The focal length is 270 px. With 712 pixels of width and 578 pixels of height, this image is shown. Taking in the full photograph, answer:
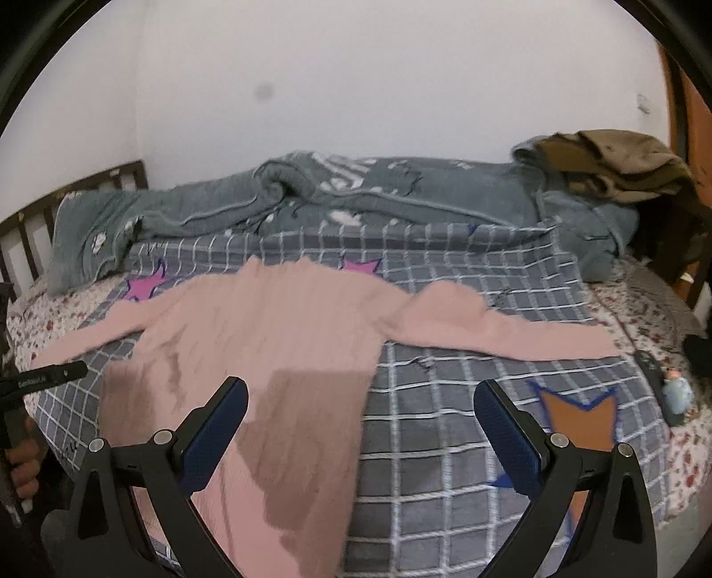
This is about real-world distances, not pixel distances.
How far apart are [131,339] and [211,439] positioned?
41.3 cm

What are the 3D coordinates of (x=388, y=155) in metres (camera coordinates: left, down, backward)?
(-0.091, -0.489, -0.817)

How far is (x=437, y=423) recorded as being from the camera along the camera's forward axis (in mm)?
227

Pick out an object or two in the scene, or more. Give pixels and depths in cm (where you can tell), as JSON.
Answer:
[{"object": "rumpled grey blanket", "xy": [338, 196], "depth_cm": 56.4}, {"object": "small figurine", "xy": [679, 391]}]

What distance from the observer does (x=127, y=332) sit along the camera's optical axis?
1.089 ft

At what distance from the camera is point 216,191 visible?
0.611 metres

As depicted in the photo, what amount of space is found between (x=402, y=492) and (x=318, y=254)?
1.520ft

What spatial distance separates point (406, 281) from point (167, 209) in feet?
2.117

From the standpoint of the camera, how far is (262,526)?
0.156 metres

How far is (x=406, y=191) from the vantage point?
0.559 metres

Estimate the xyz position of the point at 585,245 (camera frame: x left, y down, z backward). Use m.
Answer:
(-0.483, -0.125, -0.435)

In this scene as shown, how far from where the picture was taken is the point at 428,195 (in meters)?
0.548

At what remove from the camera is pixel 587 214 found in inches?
17.02

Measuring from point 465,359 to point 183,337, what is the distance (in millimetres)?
374

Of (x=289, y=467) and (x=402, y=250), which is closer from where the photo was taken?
(x=289, y=467)

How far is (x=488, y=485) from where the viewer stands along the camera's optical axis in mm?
174

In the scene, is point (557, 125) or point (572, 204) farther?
point (557, 125)

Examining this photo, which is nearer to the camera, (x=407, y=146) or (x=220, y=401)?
(x=220, y=401)
